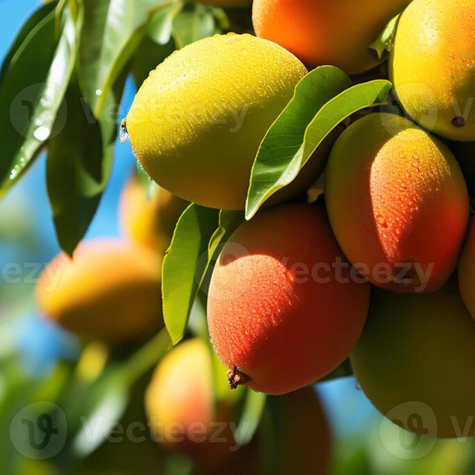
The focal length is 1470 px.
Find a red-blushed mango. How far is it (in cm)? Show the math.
Pixel: (284, 301)
Opposite edges: (273, 392), (296, 203)
Size in the image = √((296 − 273)² + (392 − 203)²) = 190 px
Real size ≈ 9.4 cm
Depth = focal length × real size ÷ size in the image = 1470 × 9.4 ÷ 190 = 72.7 cm
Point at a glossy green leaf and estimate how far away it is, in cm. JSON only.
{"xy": [32, 97], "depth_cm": 86.4}
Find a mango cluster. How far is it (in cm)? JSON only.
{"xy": [398, 187], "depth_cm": 70.7}
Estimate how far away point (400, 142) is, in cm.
72.1
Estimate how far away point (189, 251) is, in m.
0.778
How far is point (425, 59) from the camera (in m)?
0.718
